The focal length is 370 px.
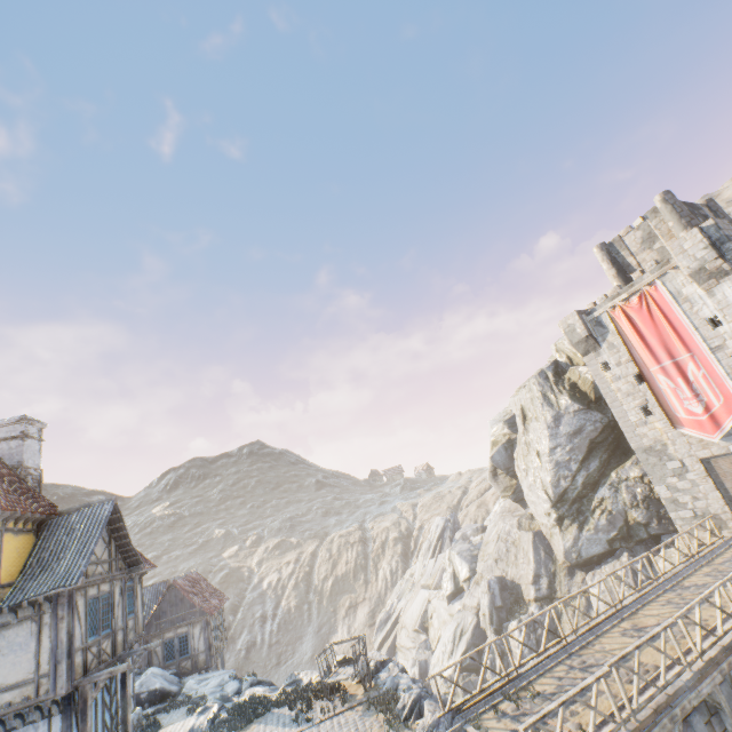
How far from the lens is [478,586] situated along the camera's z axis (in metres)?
34.0

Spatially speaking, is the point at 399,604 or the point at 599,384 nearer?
the point at 599,384

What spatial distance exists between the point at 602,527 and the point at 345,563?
144 feet

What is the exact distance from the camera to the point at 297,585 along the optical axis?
56.3 metres

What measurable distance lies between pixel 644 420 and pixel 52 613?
29.5 m

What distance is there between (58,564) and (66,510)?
270cm

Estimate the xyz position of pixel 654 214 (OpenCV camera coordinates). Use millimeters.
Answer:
(19702, -10339, 24969)

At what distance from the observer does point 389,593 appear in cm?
4956

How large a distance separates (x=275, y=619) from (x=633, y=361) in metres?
53.1

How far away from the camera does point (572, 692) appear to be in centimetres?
862

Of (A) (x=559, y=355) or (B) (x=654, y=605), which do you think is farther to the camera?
(A) (x=559, y=355)

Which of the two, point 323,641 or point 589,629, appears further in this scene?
point 323,641

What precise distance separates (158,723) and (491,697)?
54.0 ft

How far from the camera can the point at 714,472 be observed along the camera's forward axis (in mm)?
19500

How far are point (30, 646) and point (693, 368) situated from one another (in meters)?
30.8

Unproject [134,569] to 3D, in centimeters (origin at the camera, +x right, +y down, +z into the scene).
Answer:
(-1053, 923, 1664)

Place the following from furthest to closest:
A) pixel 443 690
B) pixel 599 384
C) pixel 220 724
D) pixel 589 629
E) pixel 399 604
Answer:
pixel 399 604, pixel 443 690, pixel 599 384, pixel 220 724, pixel 589 629

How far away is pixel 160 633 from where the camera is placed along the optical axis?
2511 cm

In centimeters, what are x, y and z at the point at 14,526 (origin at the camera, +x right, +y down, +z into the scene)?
(-1269, 580, 1320)

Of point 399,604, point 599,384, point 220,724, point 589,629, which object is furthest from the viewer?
point 399,604

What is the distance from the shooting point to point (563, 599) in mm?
14180

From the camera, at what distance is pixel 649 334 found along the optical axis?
69.6 feet

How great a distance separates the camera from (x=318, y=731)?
42.7 feet
